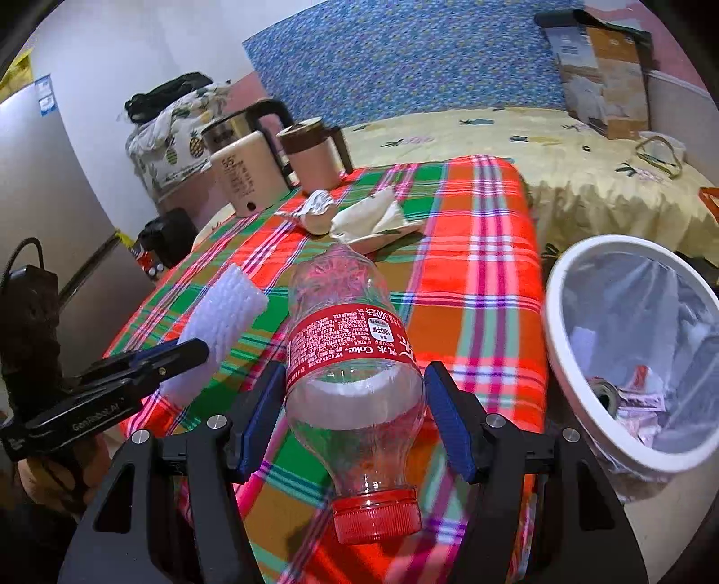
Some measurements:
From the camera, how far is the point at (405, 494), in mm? Around 78 mm
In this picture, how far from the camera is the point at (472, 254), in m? Around 0.238 m
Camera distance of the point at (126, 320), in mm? Around 697 mm
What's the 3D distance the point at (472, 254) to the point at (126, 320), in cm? Around 98.1 cm
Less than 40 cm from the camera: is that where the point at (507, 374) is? Yes
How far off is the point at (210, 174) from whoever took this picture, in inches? Around 41.4 in
